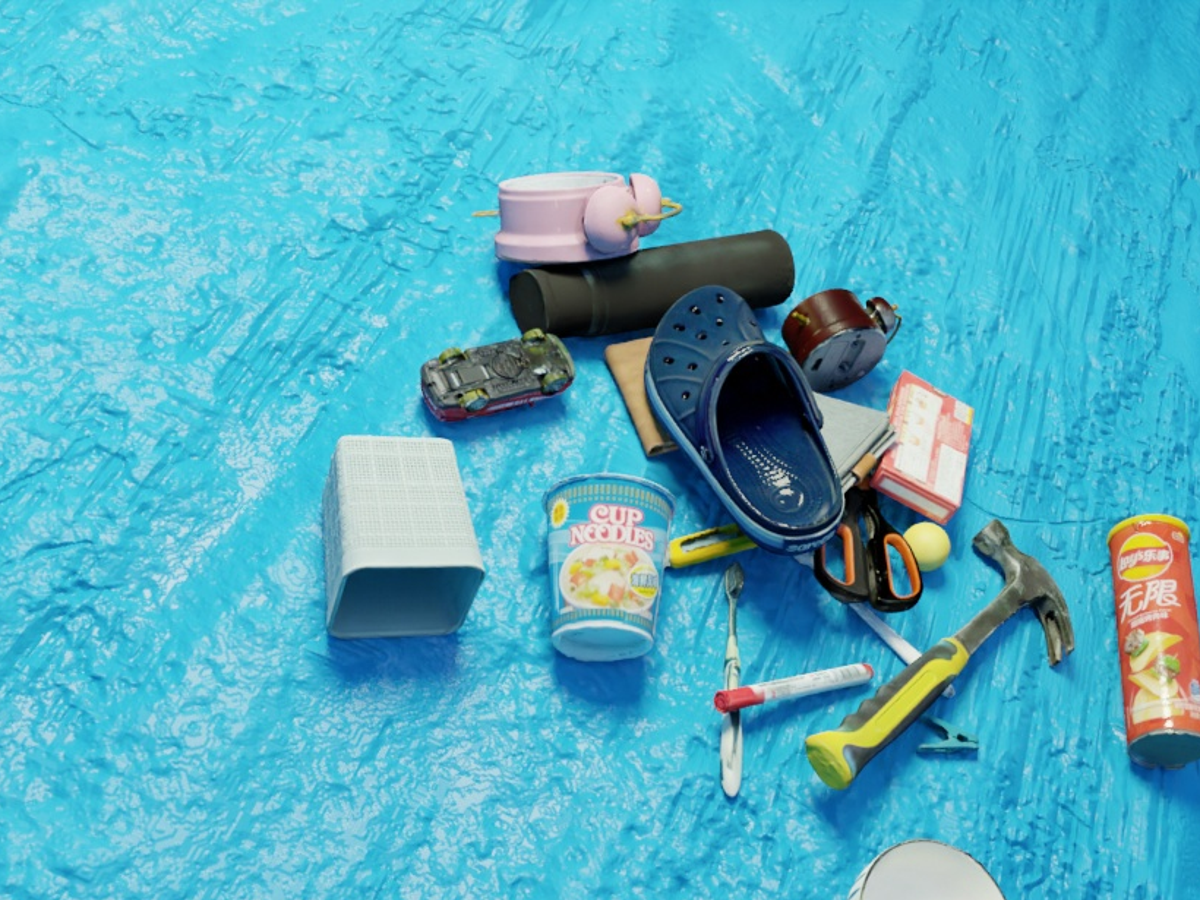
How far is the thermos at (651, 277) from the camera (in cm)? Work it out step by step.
Edges: (511, 311), (794, 264)
True size parallel to the image plane ≈ 24.1 cm
Apparent size = √((794 − 511)² + (311 − 264)²) = 287 px
Focal length ≈ 1340 px
Distance = focal length × true size ÷ apparent size = 1340 × 24.1 ÷ 287 = 112.5 cm
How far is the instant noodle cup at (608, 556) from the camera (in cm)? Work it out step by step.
Edges: (605, 473), (605, 662)
True size parallel to the image plane ≈ 13.3 cm
Apparent size = 662 − 473 = 189 px
Distance = focal length × true size ÷ apparent size = 1340 × 13.3 ÷ 189 = 94.3 cm
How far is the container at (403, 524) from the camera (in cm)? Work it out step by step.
Edges: (403, 436), (403, 636)
True size parallel to the image plane ≈ 13.3 cm
Apparent size = 636 − 436 = 200 px
Distance = focal length × true size ÷ apparent size = 1340 × 13.3 ÷ 200 = 89.1 cm
